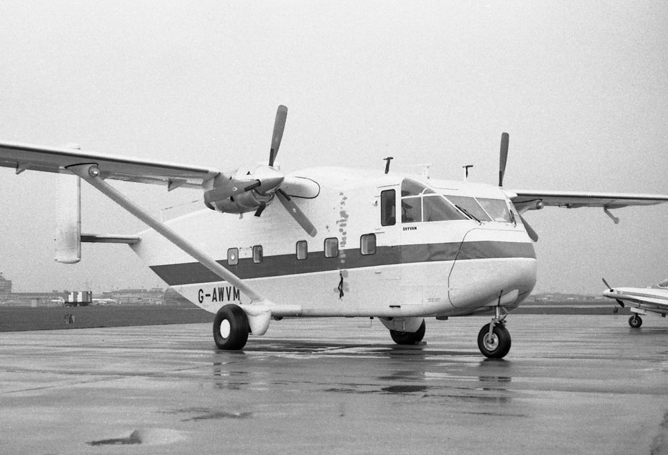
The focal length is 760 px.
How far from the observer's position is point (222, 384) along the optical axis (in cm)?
1062

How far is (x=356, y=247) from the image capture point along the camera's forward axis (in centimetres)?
1685

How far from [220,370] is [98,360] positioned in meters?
3.42

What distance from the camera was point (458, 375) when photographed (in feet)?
38.8

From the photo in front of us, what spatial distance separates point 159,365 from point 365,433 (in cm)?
771

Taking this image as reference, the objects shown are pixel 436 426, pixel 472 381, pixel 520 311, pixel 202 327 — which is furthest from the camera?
pixel 520 311

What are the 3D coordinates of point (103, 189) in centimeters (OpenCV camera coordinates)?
(-508, -85, 1678)

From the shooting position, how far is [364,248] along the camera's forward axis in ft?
54.9

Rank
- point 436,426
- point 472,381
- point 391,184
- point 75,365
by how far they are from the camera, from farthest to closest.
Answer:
point 391,184
point 75,365
point 472,381
point 436,426

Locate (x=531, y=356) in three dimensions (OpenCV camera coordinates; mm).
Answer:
(4075, 2648, 15751)

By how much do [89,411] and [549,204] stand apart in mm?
16588

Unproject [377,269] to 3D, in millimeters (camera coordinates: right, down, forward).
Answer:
(927, 898, 16351)

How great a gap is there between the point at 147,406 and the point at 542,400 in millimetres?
4527

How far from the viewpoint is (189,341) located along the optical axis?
22033mm

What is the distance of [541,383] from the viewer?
35.0 ft

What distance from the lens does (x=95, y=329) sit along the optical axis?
102 feet

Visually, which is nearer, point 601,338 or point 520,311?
point 601,338

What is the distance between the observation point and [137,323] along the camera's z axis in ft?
131

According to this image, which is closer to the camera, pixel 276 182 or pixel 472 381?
pixel 472 381

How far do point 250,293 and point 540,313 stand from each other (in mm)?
48892

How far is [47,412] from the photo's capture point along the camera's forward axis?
8.00m

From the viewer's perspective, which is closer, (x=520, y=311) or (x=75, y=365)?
(x=75, y=365)

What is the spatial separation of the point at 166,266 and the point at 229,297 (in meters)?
3.24
